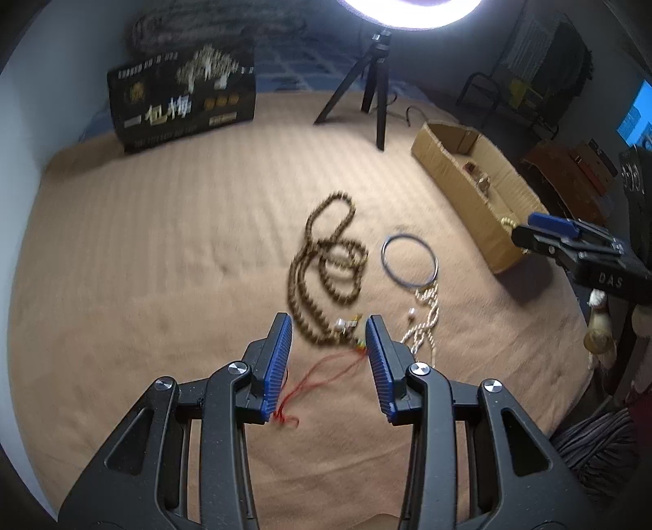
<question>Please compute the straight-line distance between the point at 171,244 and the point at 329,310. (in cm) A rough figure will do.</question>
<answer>18 cm.</answer>
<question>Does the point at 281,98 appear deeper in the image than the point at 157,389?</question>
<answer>Yes.</answer>
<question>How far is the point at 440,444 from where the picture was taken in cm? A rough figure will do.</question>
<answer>5 cm.</answer>
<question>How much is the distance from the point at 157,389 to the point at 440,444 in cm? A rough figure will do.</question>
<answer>9 cm.</answer>
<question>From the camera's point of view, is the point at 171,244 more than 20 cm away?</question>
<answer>Yes.</answer>
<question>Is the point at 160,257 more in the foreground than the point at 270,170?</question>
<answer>Yes.</answer>
